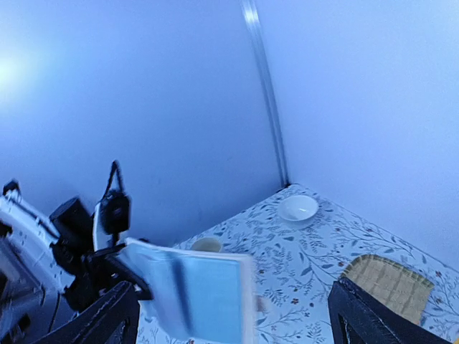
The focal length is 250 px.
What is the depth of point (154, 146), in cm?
70.3
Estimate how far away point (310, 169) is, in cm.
79.8
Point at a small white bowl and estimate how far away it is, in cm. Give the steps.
Location: (295, 209)
Edges: (277, 209), (318, 209)
Size in pixels = 318 - 277 = 41 px
True size ≈ 11.8 cm
Depth = focal length · true size / size in pixels = 250 · 11.8 / 41 = 72.0 cm
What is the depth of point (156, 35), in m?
0.601
